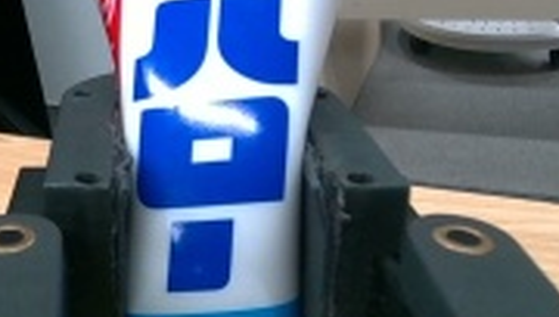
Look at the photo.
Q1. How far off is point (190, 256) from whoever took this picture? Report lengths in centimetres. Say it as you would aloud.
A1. eight centimetres

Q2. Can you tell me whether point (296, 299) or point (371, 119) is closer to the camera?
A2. point (296, 299)

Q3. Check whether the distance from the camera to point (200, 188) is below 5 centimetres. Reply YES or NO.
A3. NO

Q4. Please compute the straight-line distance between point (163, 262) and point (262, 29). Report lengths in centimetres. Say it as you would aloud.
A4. three centimetres

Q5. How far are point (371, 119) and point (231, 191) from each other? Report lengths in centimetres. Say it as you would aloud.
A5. one hundred fifty-seven centimetres

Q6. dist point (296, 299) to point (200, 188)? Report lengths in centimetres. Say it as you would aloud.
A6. two centimetres

